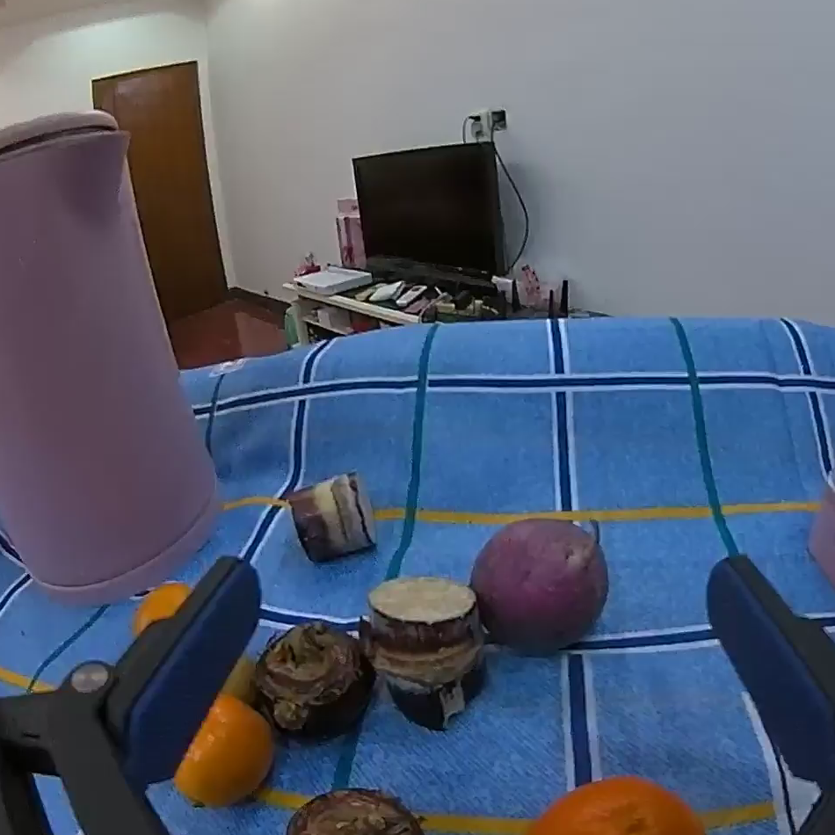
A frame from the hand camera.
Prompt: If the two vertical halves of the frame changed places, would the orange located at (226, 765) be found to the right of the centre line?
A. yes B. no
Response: A.

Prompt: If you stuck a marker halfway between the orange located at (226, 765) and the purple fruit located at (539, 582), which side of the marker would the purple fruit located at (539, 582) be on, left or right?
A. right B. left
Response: A.

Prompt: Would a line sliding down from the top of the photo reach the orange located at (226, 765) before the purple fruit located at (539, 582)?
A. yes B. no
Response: B.

